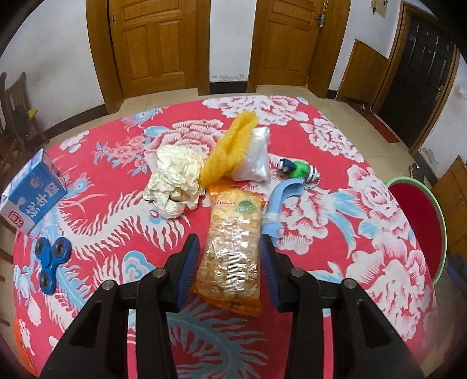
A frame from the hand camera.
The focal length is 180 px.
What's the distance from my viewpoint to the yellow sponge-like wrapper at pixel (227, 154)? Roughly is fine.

I'd estimate 13cm.

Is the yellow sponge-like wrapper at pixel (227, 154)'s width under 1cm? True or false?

False

